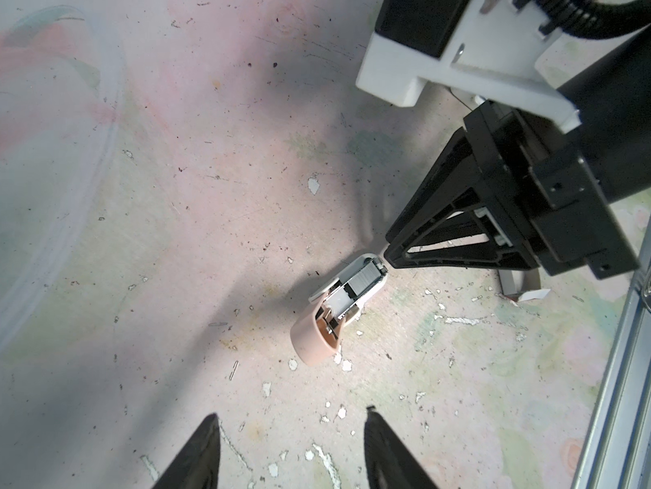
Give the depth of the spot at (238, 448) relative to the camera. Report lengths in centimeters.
The depth is 16.5 cm.

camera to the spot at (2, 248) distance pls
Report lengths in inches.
Maybe 5.8 in.

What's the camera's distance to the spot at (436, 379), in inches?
The camera is 8.7 in from the spot at (436, 379).

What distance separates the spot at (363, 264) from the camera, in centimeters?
The camera is 20.9 cm from the spot at (363, 264).

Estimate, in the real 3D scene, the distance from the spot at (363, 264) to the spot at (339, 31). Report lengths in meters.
Looks like 0.200 m.

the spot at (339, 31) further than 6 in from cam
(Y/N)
Y.

